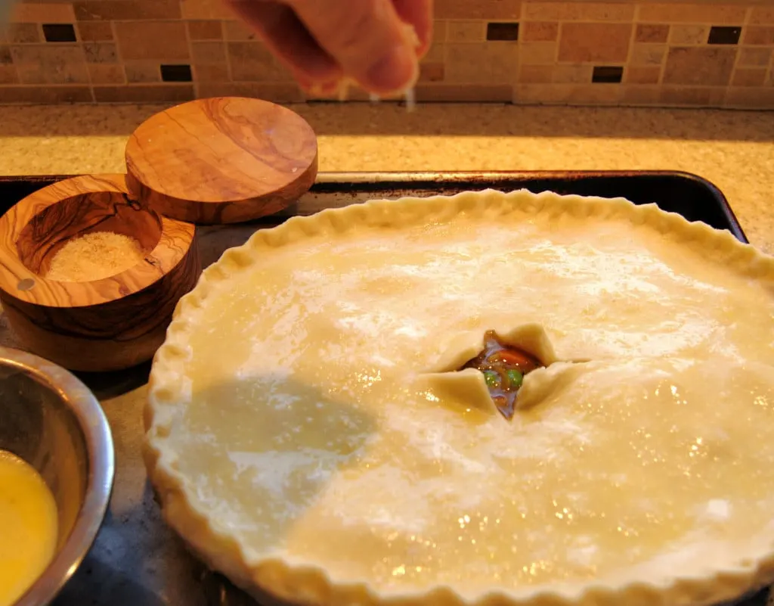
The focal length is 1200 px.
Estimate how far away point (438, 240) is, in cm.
55.6
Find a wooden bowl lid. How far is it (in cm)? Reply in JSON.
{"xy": [222, 160], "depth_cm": 58.5}
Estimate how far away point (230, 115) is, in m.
0.615
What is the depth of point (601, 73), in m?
0.705
